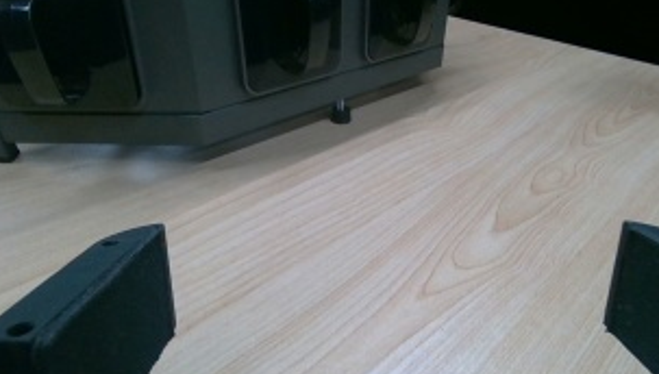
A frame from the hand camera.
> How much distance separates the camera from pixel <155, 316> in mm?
approximately 87 mm
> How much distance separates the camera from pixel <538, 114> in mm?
approximately 392 mm
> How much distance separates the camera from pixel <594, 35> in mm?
approximately 772 mm
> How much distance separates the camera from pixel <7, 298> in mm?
approximately 204 mm
